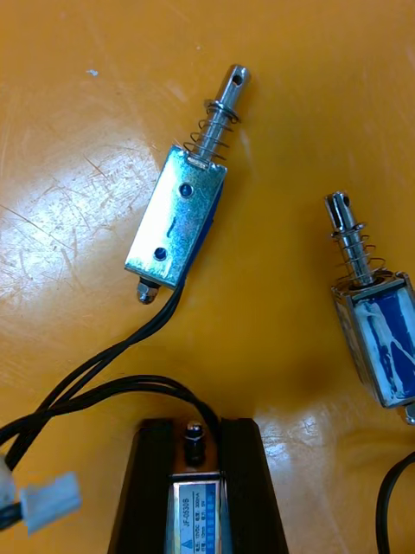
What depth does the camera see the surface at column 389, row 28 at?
approximately 3.2 inches
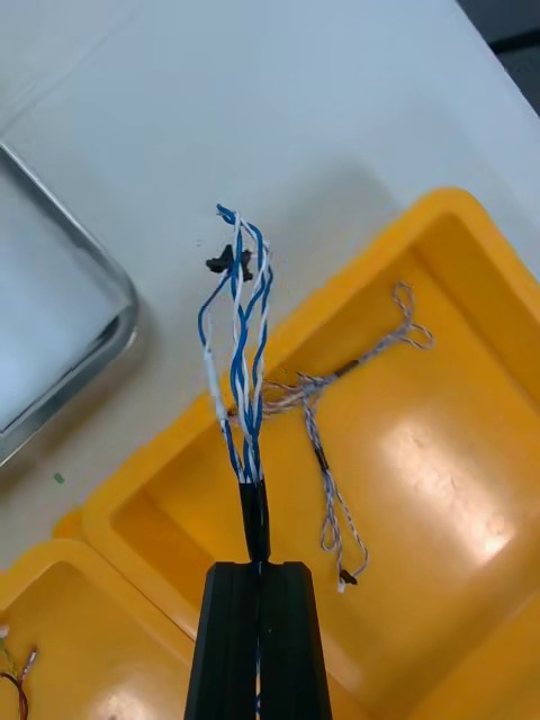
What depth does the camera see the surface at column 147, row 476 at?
approximately 10.2 inches
